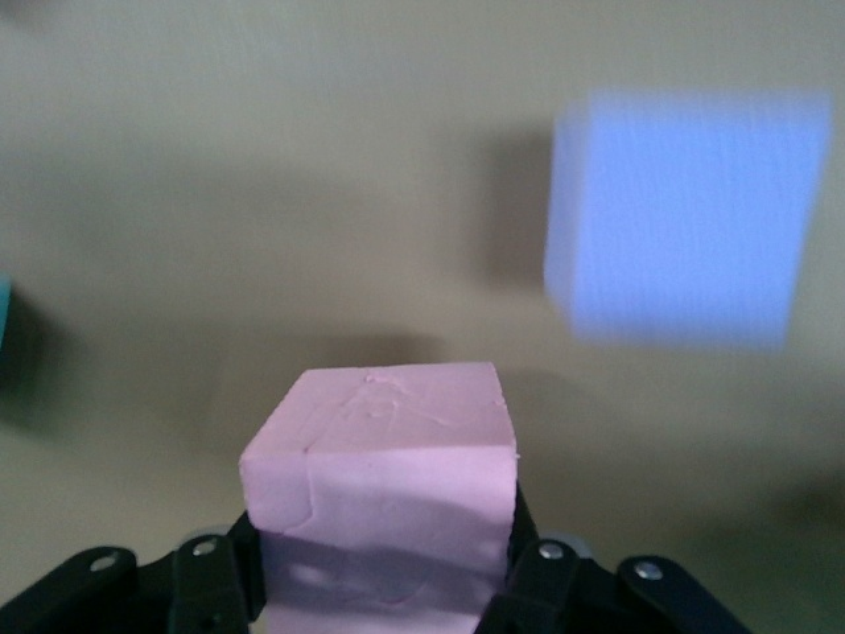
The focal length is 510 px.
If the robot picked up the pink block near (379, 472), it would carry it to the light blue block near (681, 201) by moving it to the right in the frame.
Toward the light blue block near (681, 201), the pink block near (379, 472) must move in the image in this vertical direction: up.
